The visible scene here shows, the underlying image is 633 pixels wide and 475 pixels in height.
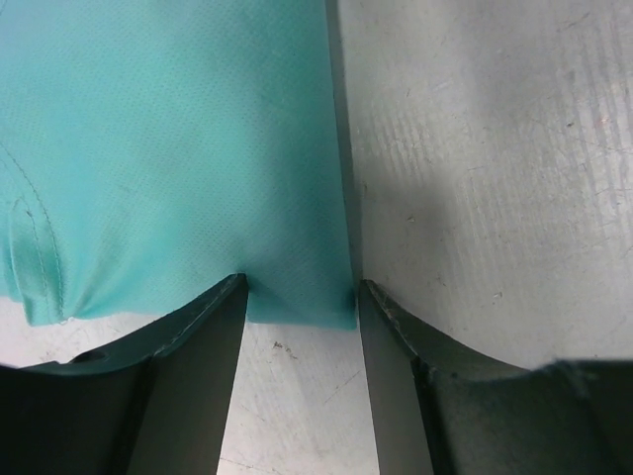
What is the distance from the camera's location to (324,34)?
126mm

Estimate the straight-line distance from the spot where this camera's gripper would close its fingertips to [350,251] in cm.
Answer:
2.3

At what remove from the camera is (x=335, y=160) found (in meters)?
0.137

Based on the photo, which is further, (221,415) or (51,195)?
(51,195)

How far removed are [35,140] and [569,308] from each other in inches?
8.31

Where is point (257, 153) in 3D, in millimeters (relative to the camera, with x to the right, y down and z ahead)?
(-20, -31, 137)

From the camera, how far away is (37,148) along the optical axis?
0.521 ft

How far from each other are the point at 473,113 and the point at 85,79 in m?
0.139

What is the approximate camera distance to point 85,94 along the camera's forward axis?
0.477 feet

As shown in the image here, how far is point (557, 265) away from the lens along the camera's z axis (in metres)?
0.125

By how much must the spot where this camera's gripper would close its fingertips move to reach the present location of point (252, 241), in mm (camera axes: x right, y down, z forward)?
(-19, -17, -1)

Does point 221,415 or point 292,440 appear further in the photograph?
point 292,440

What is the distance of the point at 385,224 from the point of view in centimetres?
14.3

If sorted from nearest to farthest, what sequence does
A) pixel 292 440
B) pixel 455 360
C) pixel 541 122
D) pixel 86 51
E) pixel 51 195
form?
pixel 455 360
pixel 541 122
pixel 86 51
pixel 51 195
pixel 292 440

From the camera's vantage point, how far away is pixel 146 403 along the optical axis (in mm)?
66

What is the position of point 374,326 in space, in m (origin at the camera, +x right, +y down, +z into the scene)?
(0.017, 0.024, 0.110)

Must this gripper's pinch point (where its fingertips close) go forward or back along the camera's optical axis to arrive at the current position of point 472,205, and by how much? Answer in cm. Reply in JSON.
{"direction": "back", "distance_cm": 1.9}

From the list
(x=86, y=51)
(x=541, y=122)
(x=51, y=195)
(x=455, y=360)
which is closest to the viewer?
(x=455, y=360)

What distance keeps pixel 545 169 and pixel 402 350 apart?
8.1 cm

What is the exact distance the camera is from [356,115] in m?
0.136

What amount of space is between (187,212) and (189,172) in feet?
0.052

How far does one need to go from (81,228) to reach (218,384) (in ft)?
0.332

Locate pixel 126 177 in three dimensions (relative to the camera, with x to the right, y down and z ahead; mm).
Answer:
(-75, -25, 153)

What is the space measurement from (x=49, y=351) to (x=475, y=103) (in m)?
0.270

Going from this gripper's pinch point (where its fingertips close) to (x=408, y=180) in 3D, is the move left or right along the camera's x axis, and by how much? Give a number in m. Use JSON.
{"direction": "right", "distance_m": 0.038}

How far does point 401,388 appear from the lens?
0.252ft

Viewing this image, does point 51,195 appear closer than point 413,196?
No
